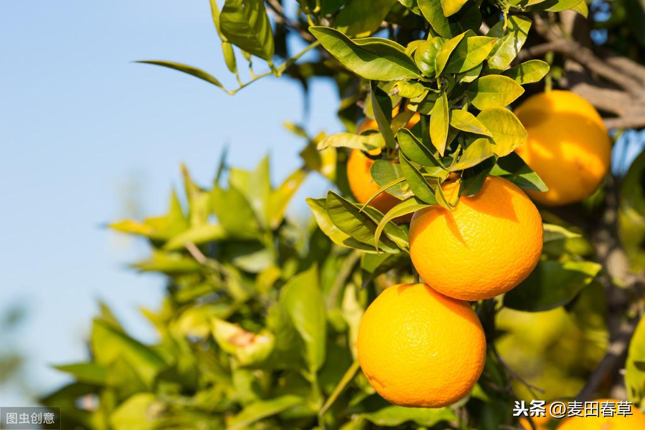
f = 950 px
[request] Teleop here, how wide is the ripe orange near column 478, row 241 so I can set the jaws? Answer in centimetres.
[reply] 7.7 centimetres
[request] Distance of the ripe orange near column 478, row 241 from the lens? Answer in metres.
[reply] 0.538 metres
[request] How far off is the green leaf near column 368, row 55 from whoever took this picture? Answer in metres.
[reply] 0.551 metres
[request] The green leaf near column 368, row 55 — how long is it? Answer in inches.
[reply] 2.7 inches
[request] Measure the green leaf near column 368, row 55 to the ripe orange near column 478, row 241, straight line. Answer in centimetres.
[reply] 12.5 centimetres
